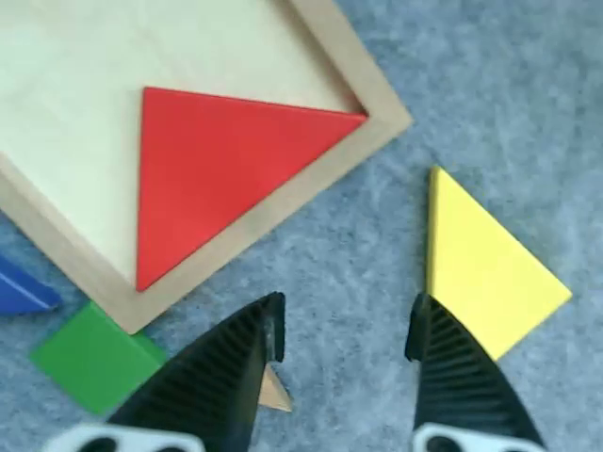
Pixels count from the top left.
depth check: the spot at column 341, row 56 vs the spot at column 443, row 395, which is farther -> The spot at column 341, row 56
From the camera, how far is the yellow triangle at column 480, row 273? In centimetres, please. A rough figure will do. -> 15 cm
How far does the camera sit from the spot at column 375, row 97? In centimetres, please. A rough figure will do. -> 13 cm
